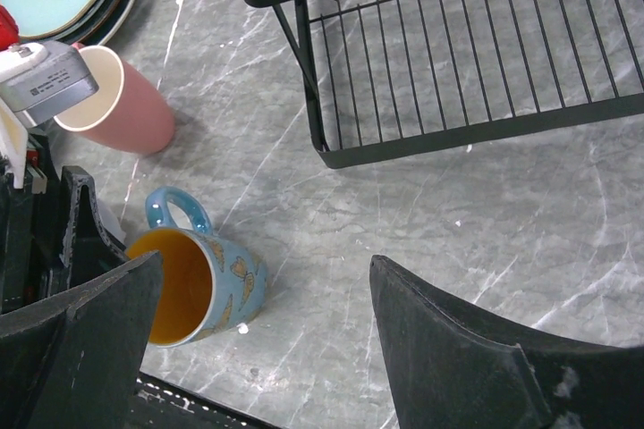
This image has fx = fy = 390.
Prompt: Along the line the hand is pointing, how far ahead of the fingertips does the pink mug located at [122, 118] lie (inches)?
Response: 8.1 inches

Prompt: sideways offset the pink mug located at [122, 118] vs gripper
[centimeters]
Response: Left: 13.5 centimeters

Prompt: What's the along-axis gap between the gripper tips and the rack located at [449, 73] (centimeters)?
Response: 24.3 centimeters

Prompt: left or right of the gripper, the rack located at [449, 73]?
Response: Right

